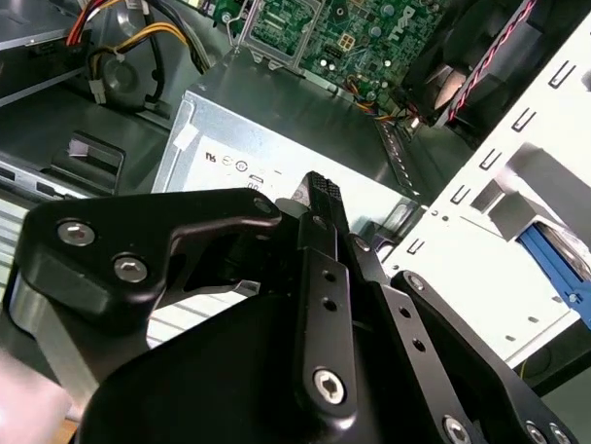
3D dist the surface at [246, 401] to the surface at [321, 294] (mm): 29
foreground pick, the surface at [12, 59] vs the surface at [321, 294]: surface at [321, 294]
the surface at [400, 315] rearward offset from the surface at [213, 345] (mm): 21
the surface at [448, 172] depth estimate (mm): 229
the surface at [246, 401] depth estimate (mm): 64
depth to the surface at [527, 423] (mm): 79
